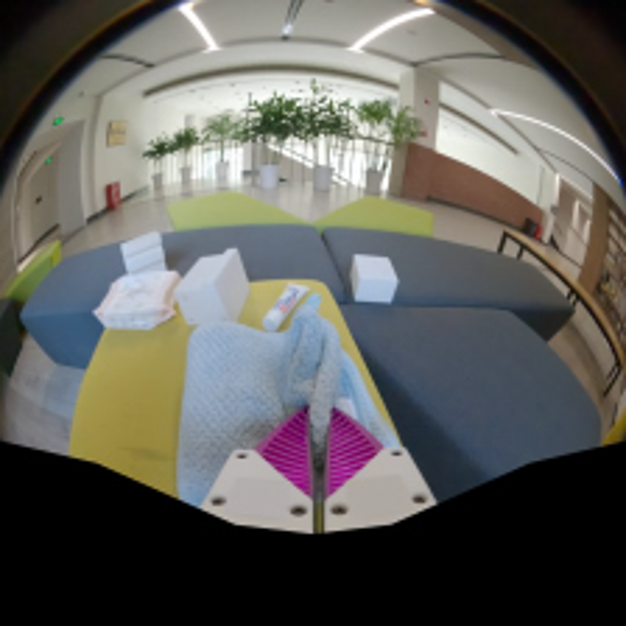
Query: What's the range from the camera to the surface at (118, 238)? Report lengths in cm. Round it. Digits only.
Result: 200
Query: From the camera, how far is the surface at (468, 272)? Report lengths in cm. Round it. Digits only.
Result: 67
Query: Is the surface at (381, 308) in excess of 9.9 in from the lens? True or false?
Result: true
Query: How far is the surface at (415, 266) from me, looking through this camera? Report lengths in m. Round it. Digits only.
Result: 0.64
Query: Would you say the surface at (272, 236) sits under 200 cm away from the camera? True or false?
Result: true
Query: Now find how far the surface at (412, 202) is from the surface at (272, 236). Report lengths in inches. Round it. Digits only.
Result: 154
